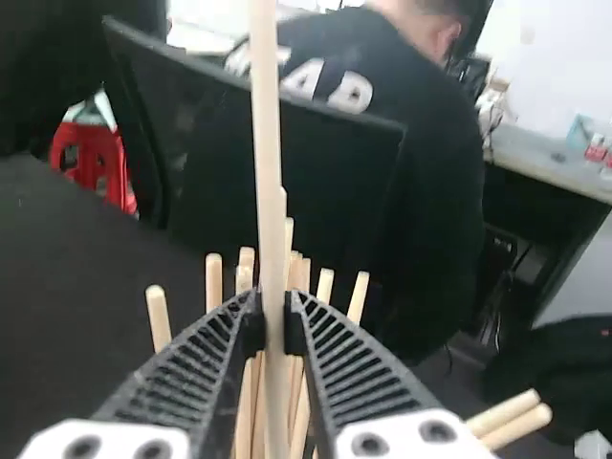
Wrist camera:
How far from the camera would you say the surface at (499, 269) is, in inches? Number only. 67.0
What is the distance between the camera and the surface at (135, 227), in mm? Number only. 555
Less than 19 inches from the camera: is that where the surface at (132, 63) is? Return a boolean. false
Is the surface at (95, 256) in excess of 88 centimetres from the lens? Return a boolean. false
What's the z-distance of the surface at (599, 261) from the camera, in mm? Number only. 1511
